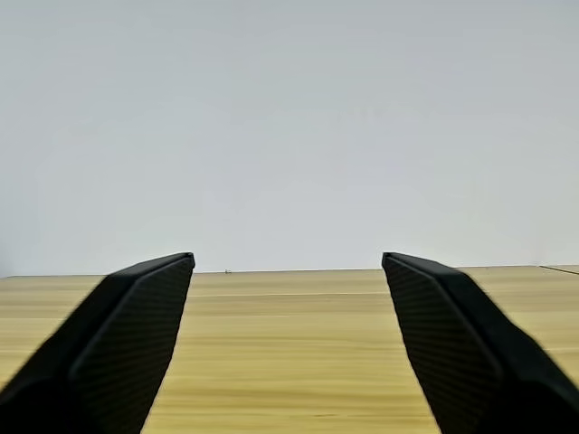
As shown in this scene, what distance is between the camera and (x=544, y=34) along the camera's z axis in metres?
0.542

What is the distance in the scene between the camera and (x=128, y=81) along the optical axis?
620 millimetres

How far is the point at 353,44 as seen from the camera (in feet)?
1.872

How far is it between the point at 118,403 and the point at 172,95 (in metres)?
0.699

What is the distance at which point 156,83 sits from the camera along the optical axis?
0.617m

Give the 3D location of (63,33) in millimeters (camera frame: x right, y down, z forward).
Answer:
(-509, -456, 605)

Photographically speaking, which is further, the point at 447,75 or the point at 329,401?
the point at 447,75

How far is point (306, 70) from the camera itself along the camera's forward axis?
1.925ft

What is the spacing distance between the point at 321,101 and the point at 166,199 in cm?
42.9

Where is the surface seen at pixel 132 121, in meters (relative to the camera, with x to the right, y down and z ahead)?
(-0.364, -0.264, 0.639)

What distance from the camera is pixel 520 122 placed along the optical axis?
0.573 metres

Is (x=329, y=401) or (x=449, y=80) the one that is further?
(x=449, y=80)

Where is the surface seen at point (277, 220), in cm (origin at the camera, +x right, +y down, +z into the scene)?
(-3.0, -3.6, 65.9)

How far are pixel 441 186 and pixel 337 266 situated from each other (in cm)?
29.3

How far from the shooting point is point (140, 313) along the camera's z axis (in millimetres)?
69

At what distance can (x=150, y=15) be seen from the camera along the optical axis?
587mm

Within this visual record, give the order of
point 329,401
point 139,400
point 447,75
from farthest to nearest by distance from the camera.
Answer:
point 447,75, point 329,401, point 139,400

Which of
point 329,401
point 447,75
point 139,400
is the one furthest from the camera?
point 447,75

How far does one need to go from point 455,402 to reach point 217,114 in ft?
2.199

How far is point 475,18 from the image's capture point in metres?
0.545

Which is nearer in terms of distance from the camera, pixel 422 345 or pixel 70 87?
pixel 422 345

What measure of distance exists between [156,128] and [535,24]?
834mm

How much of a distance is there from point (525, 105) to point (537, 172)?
0.144m
